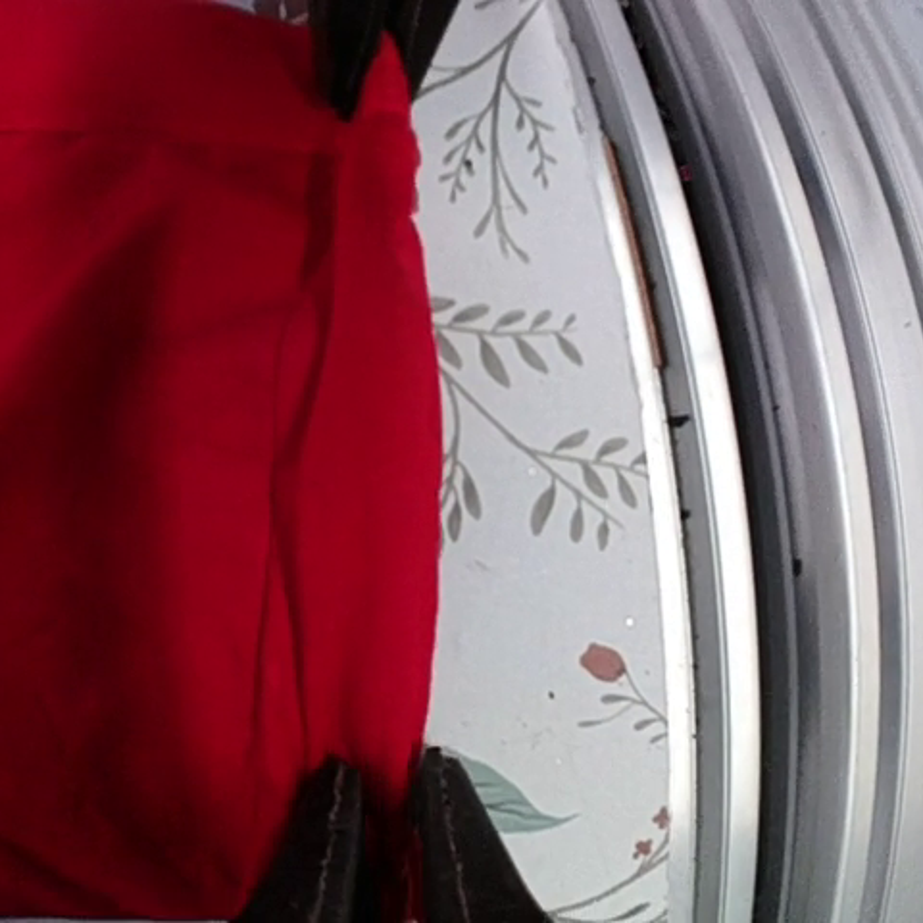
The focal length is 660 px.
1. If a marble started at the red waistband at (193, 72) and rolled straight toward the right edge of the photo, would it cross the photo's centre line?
Yes.
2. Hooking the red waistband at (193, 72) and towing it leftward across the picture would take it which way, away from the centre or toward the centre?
Away from the centre.
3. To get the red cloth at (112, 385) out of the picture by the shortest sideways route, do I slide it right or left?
Left.
